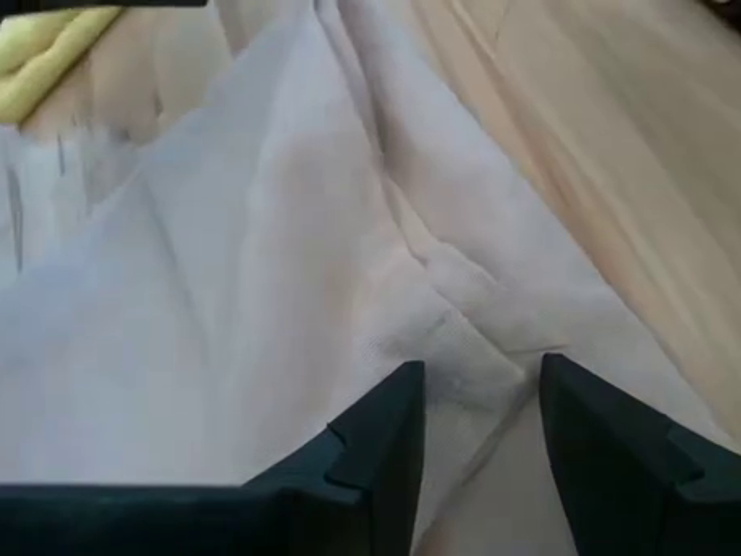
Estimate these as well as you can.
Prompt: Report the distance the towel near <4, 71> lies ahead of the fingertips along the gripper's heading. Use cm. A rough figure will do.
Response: 23

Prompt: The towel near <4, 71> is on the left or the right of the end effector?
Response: left

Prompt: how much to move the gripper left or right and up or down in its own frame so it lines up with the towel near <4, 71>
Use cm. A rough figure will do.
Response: left: 26, up: 8

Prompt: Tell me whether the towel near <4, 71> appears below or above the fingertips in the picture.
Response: above

